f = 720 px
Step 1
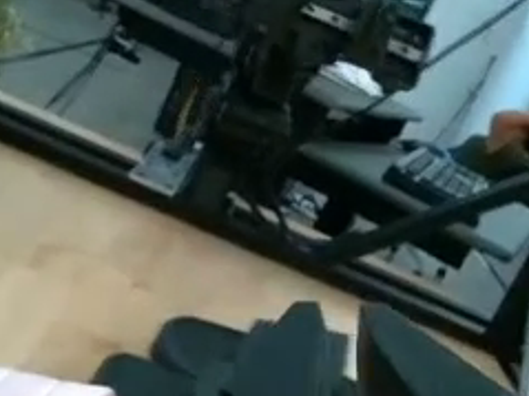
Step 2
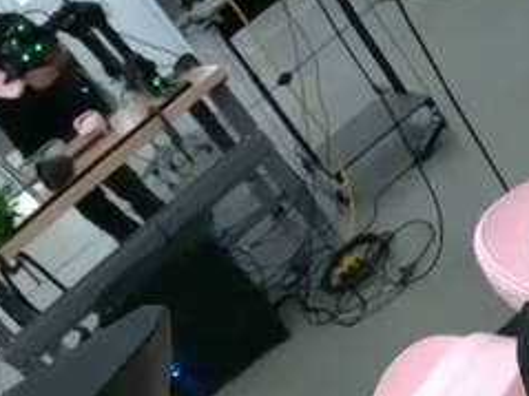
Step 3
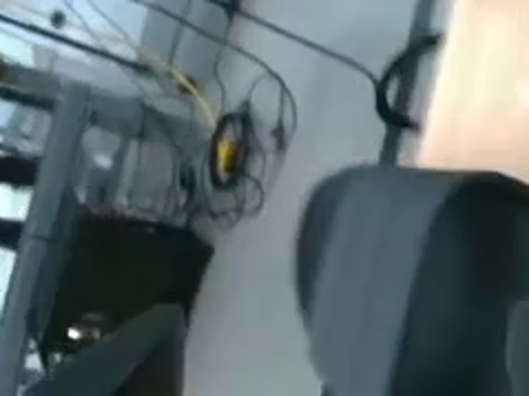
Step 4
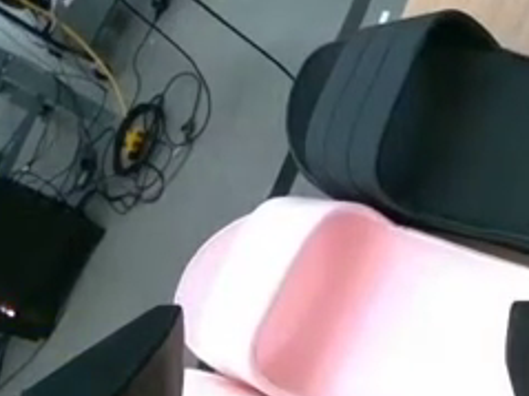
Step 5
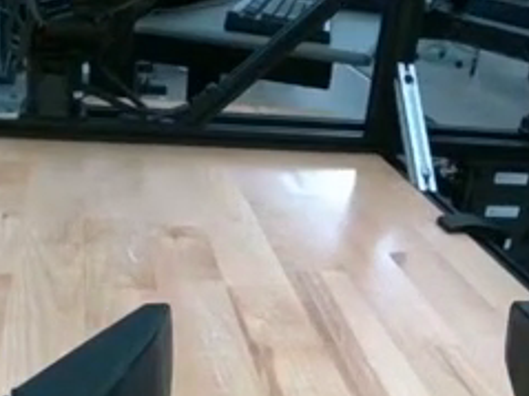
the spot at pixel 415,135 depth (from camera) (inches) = 29.8
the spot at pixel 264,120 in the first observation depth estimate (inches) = 29.3
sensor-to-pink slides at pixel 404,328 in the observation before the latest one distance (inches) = 11.7
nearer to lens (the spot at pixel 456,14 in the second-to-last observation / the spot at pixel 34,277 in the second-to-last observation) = spot at pixel 456,14 in the second-to-last observation
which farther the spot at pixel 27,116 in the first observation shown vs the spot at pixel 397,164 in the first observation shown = spot at pixel 397,164 in the first observation shown
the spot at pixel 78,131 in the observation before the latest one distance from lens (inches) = 109.6
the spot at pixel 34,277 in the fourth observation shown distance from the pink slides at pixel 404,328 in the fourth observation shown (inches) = 89.9
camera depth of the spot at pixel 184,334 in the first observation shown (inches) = 18.5
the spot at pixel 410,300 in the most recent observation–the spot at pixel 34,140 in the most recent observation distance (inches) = 16.2
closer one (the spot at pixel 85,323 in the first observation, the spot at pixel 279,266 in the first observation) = spot at pixel 85,323 in the first observation
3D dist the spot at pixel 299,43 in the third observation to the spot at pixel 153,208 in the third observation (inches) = 33.1
